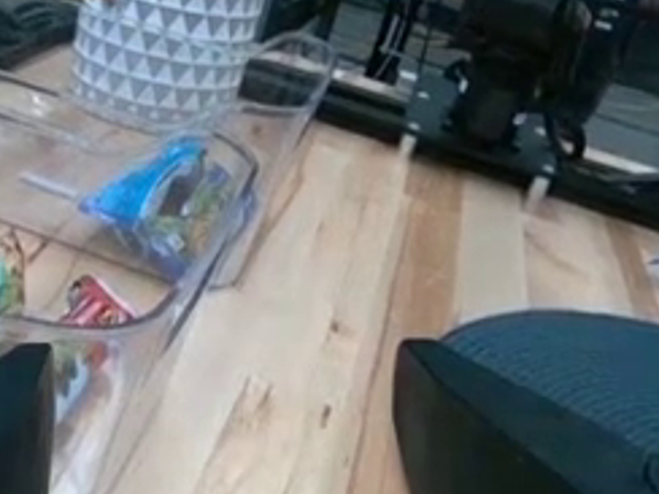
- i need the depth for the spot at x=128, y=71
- about 61.2cm
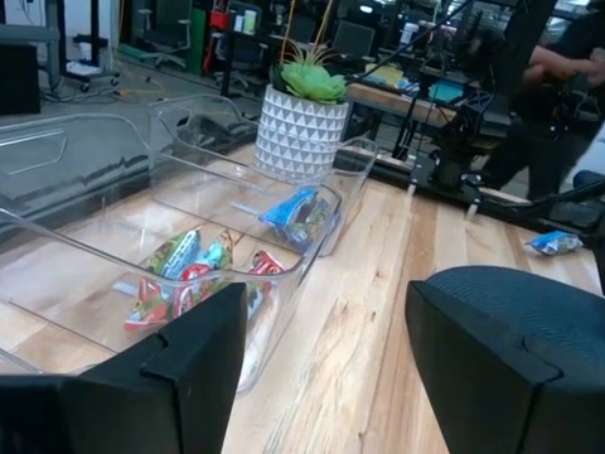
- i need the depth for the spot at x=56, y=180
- about 35.9cm
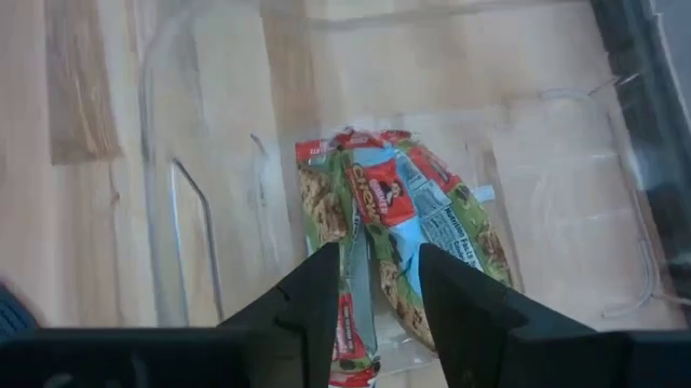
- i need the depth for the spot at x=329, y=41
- about 22.6cm
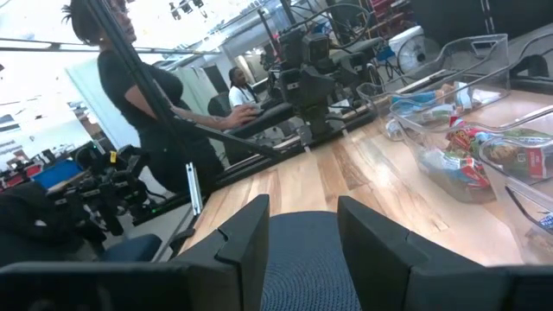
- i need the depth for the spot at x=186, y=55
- about 390.4cm
